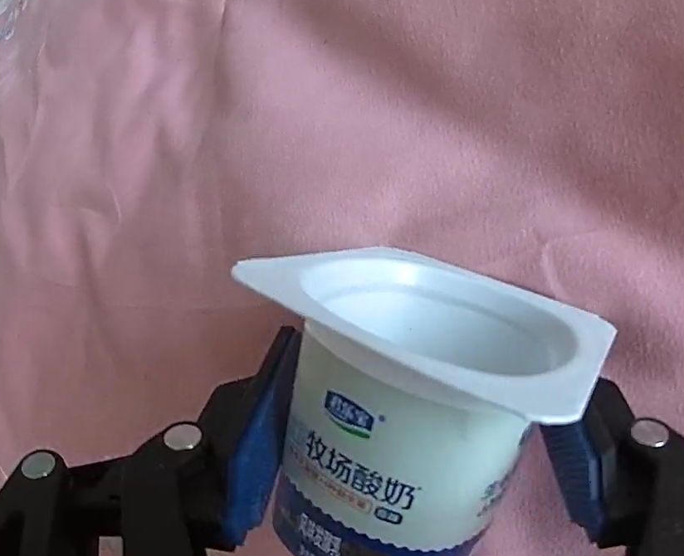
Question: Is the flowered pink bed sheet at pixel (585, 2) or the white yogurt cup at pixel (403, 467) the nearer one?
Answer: The white yogurt cup

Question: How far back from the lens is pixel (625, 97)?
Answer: 9.7 centimeters

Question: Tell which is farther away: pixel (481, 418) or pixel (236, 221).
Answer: Pixel (236, 221)

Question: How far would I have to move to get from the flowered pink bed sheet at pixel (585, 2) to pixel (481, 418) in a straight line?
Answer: 10.0 centimeters

